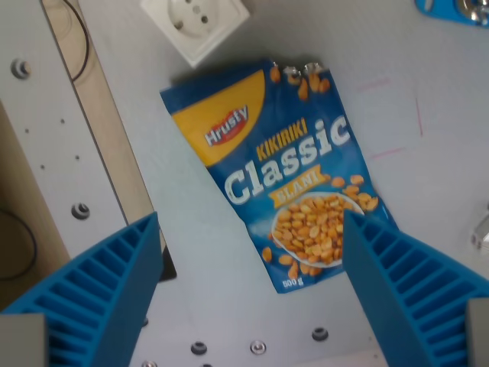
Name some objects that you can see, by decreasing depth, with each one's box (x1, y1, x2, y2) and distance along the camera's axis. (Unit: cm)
1. black cable: [0, 209, 37, 281], 154.8 cm
2. black plastic part: [191, 341, 207, 356], 52.3 cm
3. black plastic part: [312, 327, 329, 342], 51.4 cm
4. black plastic part: [71, 203, 90, 220], 46.8 cm
5. black plastic part: [11, 59, 29, 80], 42.1 cm
6. blue peanut bag: [161, 60, 395, 293], 40.4 cm
7. white power socket: [141, 0, 249, 67], 37.0 cm

